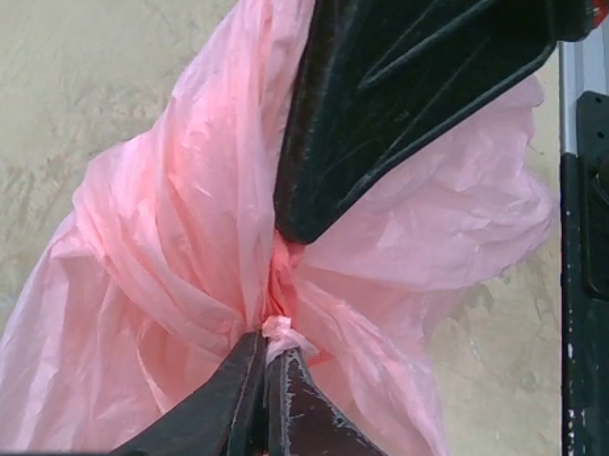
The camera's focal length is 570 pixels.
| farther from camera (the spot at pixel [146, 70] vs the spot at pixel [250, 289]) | the spot at pixel [146, 70] |
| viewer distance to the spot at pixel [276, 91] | 12.4 cm |
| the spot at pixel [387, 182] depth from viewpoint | 16.1 cm |
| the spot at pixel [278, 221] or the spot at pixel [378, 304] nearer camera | the spot at pixel [278, 221] |
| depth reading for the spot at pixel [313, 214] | 13.2 cm |
